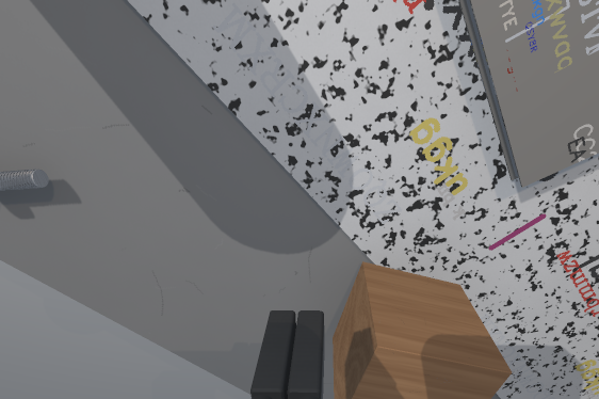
<question>Measured only along the gripper's pointing direction, how far away from the fingertips is the spot at pixel x=363, y=264? Round it.</question>
<answer>6 centimeters</answer>
<question>Determine the left-right offset of the bolt from the fingertips. Round it.</question>
<answer>12 centimeters to the left</answer>
<question>Along the gripper's forward direction, how far do the fingertips have left to the block? Round it.</question>
<answer>1 centimeter</answer>
<question>You're looking through the wrist camera. How would you move to aim straight at the block? Round it.</question>
<answer>4 centimeters to the right, 2 centimeters down</answer>
<question>What lateral correction lines the TCP up with the spot at pixel x=197, y=10? Round it.</question>
<answer>4 centimeters to the left</answer>
<question>Tell the distance of the fingers tips to the spot at pixel x=46, y=273. Round it.</question>
<answer>16 centimeters</answer>
